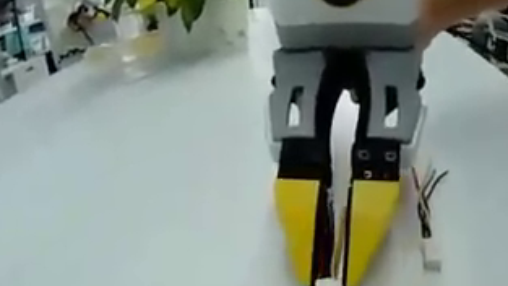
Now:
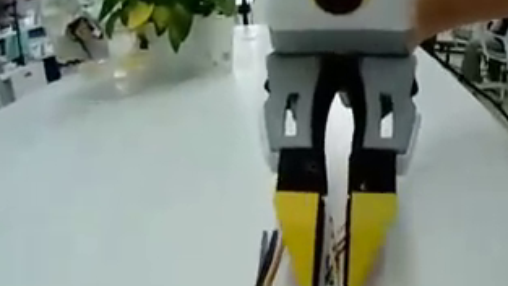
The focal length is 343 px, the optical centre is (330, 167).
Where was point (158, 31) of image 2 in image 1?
[169, 11]
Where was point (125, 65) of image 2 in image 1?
[134, 49]
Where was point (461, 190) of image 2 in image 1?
out of view
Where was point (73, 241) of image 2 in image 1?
[90, 234]
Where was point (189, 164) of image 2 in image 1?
[216, 144]
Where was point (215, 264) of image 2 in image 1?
[264, 252]
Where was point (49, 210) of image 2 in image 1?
[60, 201]
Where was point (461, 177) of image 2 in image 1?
out of view
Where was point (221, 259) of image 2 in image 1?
[271, 246]
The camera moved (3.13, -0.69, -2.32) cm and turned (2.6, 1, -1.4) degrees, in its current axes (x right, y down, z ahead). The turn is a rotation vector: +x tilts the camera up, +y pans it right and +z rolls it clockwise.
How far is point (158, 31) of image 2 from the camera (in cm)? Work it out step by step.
Same point in image 1: (169, 11)
Lens distortion: too large to triangulate
Depth by eye ≈ 53.0 cm
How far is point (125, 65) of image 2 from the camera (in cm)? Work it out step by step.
Same point in image 1: (134, 49)
Lens distortion: too large to triangulate
Depth by eye ≈ 56.4 cm
